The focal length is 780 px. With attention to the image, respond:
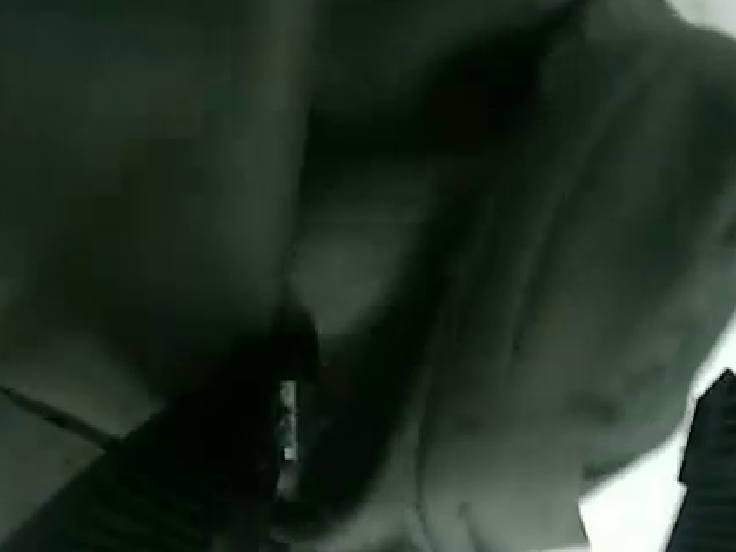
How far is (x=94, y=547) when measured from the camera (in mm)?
85

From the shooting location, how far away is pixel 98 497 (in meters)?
0.092

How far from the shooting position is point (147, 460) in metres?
0.101

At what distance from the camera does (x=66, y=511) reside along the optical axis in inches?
3.52

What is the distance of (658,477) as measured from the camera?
16.4 centimetres

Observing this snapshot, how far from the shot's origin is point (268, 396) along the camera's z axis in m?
0.121
